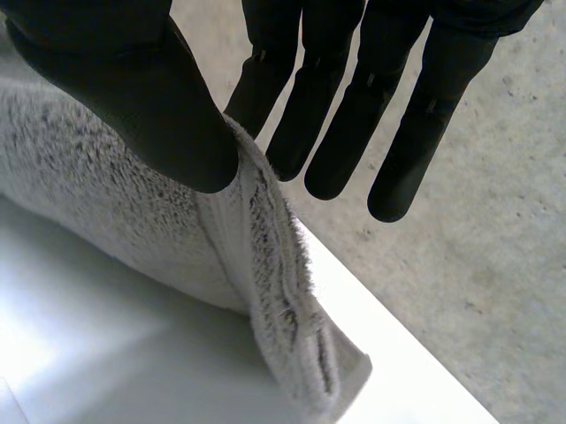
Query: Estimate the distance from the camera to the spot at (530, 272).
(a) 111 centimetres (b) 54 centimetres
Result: b
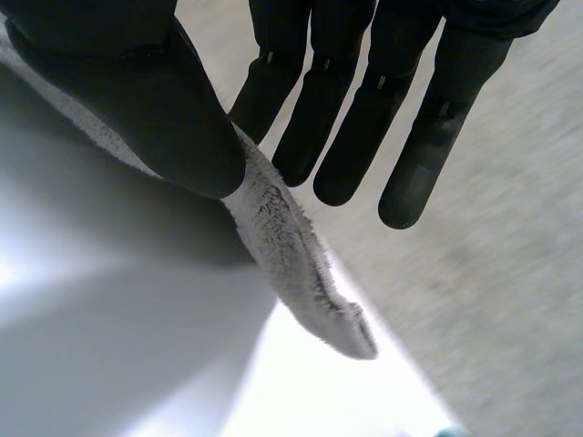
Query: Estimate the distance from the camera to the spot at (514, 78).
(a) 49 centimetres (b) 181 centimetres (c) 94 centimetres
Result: a
